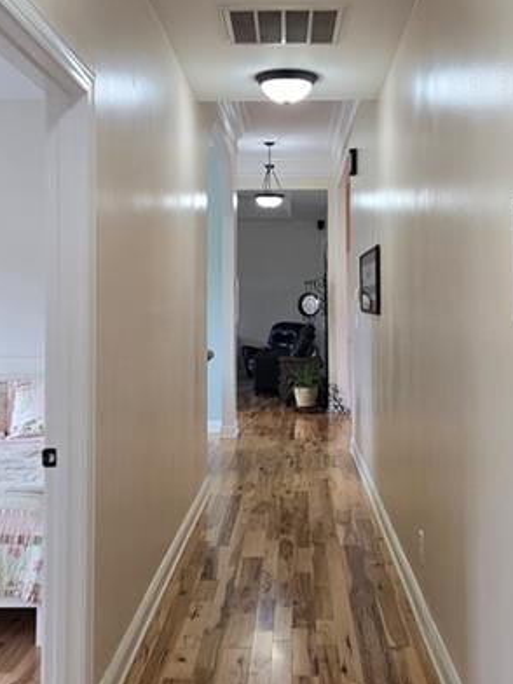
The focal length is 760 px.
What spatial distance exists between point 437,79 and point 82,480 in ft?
6.26

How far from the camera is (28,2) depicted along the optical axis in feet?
5.70

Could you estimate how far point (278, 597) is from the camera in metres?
3.66

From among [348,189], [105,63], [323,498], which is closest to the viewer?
[105,63]

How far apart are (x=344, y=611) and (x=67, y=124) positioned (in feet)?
7.98

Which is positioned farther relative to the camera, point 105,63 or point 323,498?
point 323,498

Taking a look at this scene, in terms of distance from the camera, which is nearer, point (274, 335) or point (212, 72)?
point (212, 72)

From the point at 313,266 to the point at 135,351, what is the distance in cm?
1037

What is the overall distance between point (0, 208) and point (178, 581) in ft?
8.70

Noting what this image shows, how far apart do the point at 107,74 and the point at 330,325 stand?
728cm

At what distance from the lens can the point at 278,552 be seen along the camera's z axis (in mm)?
4325

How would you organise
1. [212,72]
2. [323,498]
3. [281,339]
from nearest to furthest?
1. [212,72]
2. [323,498]
3. [281,339]

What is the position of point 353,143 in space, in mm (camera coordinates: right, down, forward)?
(826, -1693, 6352)

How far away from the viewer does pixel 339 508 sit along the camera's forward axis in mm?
5206

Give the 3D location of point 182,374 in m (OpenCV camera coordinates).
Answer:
(-0.42, 0.18, 4.36)

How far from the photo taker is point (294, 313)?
1327cm

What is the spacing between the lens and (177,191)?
404 centimetres

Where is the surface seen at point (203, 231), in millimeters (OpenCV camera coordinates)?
(-367, -774, 5224)

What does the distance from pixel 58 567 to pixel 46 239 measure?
98 cm

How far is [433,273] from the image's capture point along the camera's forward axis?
115 inches

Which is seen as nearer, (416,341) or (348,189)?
(416,341)

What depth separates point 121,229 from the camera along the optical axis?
2.76 meters

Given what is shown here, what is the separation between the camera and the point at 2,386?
450 centimetres
